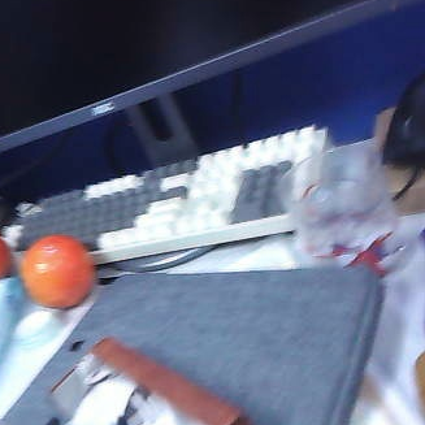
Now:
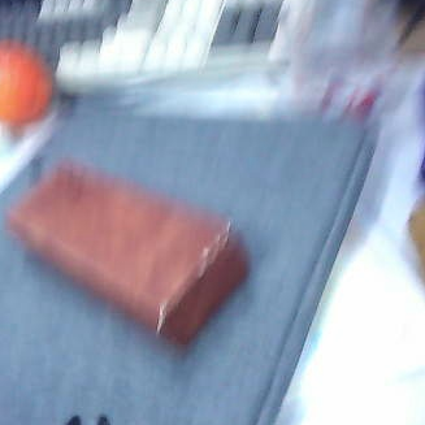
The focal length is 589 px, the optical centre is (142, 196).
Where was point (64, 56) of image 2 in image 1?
[104, 244]
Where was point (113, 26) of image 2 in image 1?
[146, 213]
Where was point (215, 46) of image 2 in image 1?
[235, 218]
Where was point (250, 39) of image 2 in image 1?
[265, 209]
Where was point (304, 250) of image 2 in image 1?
[318, 411]
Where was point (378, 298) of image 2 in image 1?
out of view
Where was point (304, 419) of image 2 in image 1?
out of view
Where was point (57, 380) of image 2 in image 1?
out of view
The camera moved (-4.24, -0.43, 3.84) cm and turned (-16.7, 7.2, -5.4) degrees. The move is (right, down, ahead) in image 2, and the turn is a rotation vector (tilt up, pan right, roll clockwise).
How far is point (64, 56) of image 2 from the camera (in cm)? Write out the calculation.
Match in image 1: (104, 244)
Lens distortion: small
Corrected for the turn = (104, 244) rotated by (16.7, -7.2, 5.4) degrees = (30, 62)
Shift in x = 30 - 64 = -34 px
Pixels from centre = 30 - 142 = -112 px
Depth = (focal length * move right - pixels from centre * move ahead) / shift = (589 * (-4.24) - (-112) * 3.84) / (-34) = (-2497.36 - (-430.08)) / (-34) = -2067.28 / (-34) = 60.8 cm
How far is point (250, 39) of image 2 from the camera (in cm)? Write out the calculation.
Match in image 1: (265, 209)
Lens distortion: small
Corrected for the turn = (265, 209) rotated by (16.7, -7.2, 5.4) degrees = (198, 43)
Shift in x = 198 - 250 = -52 px
Pixels from centre = 198 - 142 = 56 px
Depth = (focal length * move right - pixels from centre * move ahead) / shift = (589 * (-4.24) - 56 * 3.84) / (-52) = (-2497.36 - 215.04) / (-52) = -2712.4 / (-52) = 52.2 cm
